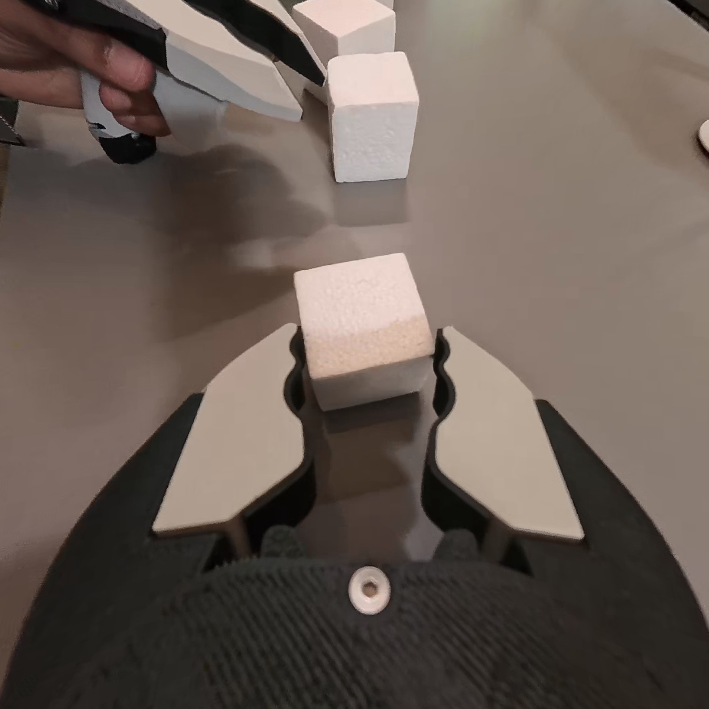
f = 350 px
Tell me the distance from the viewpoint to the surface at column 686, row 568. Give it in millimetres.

Approximately 138 mm

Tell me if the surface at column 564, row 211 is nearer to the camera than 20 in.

Yes

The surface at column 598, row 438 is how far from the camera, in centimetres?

Approximately 16.0 cm

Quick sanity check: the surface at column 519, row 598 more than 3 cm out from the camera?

Yes

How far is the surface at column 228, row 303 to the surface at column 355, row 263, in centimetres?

Approximately 8.5 cm

